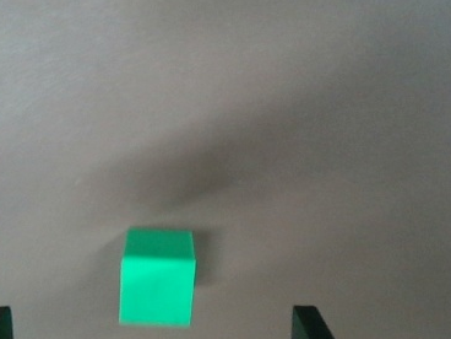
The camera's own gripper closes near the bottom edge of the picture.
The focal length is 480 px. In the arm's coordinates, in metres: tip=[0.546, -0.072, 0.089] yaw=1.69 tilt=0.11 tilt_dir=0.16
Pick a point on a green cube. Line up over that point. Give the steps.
Green cube: at (158, 262)
Where the gripper would land: (160, 260)
Error right in the picture ≈ -0.001 m
Error up in the picture ≈ -0.001 m
Picture right, in the arm's axes = (cos(yaw), sin(yaw)) = (cos(1.69), sin(1.69)) = (-0.119, 0.993)
Picture up, in the arm's axes = (-sin(yaw), cos(yaw)) = (-0.993, -0.119)
Move = error right × picture right + error up × picture up = -0.001 × (-0.119, 0.993) + (-0.001) × (-0.993, -0.119) = (0.001, -0.001) m
Target = tip + move = (0.546, -0.072) + (0.001, -0.001) = (0.547, -0.073) m
Distance to move = √(0.001² + (-0.001)²) = 0.001 m
Lined up before the move (within 0.02 m)? 0.001 < 0.02, so yes
